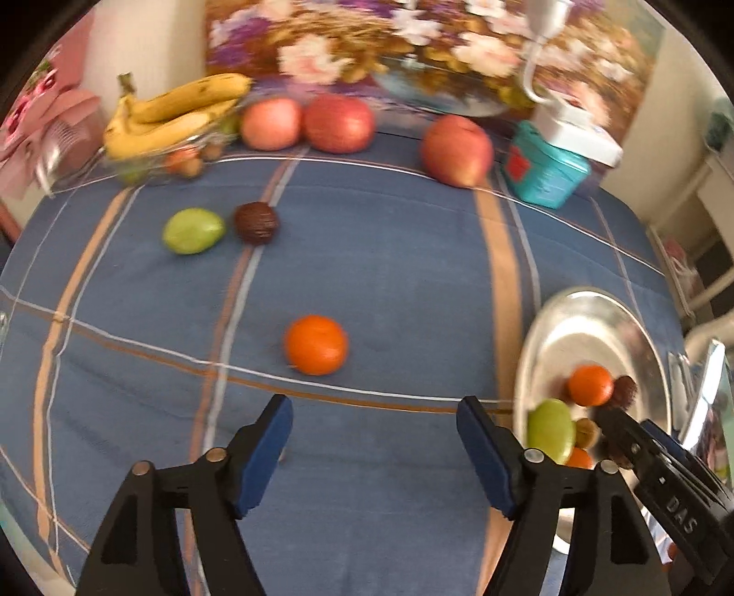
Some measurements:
Does the orange round mandarin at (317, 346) exceed the width that fits between gripper fingers opened to 6 cm? Write 1 for yes and 0 for no.

0

If the robot picked up the orange round mandarin, would it need to carry it left or right to reach the green fruit at (192, 230)?

left

In the image, is the orange round mandarin down or up with respect to the small round tan-brown fruit at (256, 220)?

down

If the green fruit at (192, 230) were slid to the orange round mandarin, which way would it move in the image, down or up?

down

which way should the small round tan-brown fruit at (256, 220) move sideways to be horizontally centered in the image? one word please.

right

